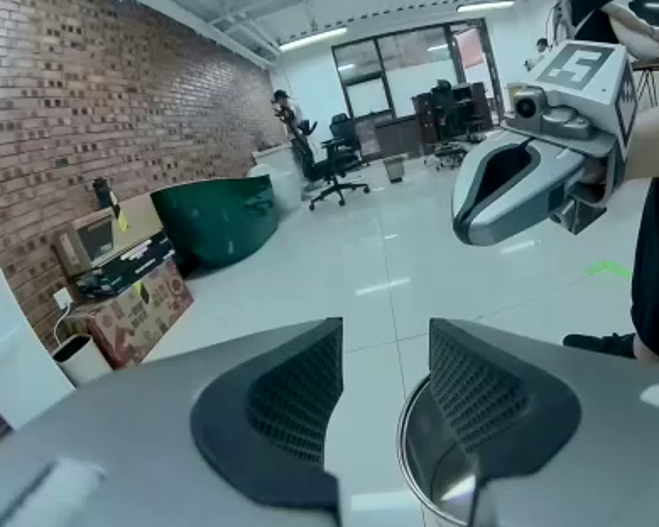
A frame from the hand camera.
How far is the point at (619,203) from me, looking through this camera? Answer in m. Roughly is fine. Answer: 0.8 m
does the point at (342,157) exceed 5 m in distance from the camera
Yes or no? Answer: no
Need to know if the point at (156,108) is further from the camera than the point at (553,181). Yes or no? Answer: yes
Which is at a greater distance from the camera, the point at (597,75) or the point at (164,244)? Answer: the point at (164,244)
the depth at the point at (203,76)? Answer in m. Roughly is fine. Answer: 2.4 m
